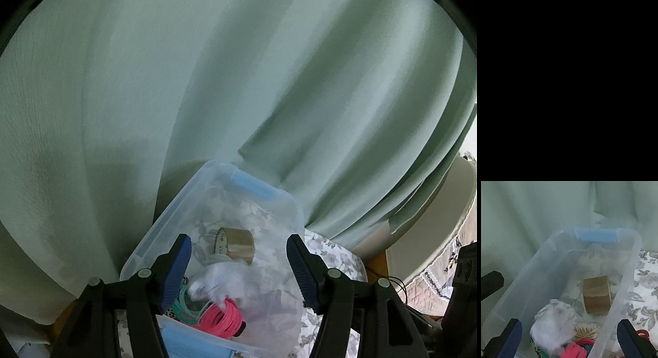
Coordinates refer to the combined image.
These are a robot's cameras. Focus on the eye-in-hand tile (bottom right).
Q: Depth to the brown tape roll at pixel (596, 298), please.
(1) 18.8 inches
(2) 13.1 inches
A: 2
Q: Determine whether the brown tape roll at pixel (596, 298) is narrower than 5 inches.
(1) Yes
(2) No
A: 1
